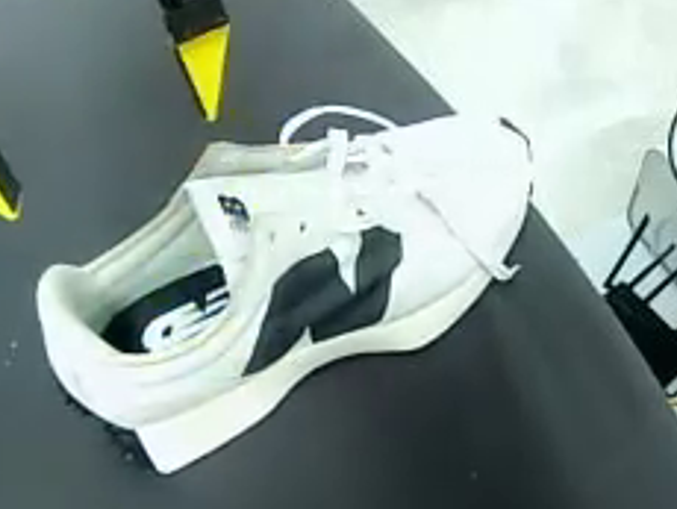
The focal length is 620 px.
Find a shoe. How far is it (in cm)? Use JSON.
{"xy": [263, 286], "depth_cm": 27.1}
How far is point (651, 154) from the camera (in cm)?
95.7
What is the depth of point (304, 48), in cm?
49.8
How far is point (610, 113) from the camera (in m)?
1.45
